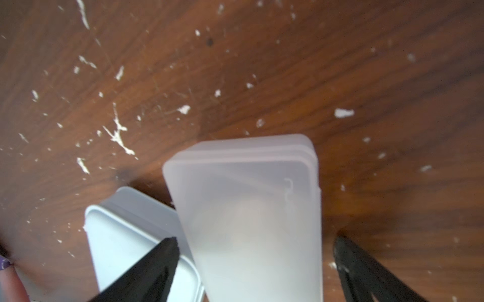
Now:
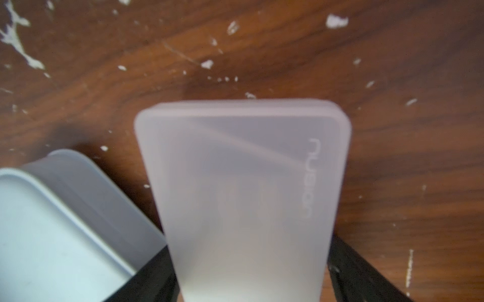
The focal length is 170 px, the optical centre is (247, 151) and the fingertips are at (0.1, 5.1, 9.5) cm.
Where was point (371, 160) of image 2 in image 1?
[394, 215]
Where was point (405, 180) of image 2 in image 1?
[433, 232]
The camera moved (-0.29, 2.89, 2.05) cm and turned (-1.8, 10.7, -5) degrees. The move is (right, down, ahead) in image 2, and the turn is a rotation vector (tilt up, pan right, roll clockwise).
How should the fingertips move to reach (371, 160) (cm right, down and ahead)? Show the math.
In image 1: (394, 215)
Lens distortion: small, but non-square pixels can throw off triangulation
Depth by eye ≈ 7.7 cm
Right of the camera = (x - centre x) · depth / focal length = (371 - 247) · 7.7 / 170 = 5.6 cm
Down from the camera = (y - centre y) · depth / focal length = (160 - 151) · 7.7 / 170 = 0.4 cm
From the fingertips = (right, down, depth) - fingertips = (5.6, 0.4, 7.7) - (0.1, 5.1, 9.5) = (5.5, -4.7, -1.8) cm
Would closing now pinch that exact spot? no
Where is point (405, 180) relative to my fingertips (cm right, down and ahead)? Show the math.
In image 1: (433, 232)
Lens distortion: small, but non-square pixels can throw off triangulation
Depth by eye ≈ 7.8 cm
Right of the camera = (x - centre x) · depth / focal length = (405 - 247) · 7.8 / 170 = 7.2 cm
Down from the camera = (y - centre y) · depth / focal length = (180 - 151) · 7.8 / 170 = 1.3 cm
From the fingertips = (right, down, depth) - fingertips = (7.2, 1.3, 7.8) - (0.1, 5.1, 9.5) = (7.1, -3.8, -1.7) cm
Would closing now pinch that exact spot? no
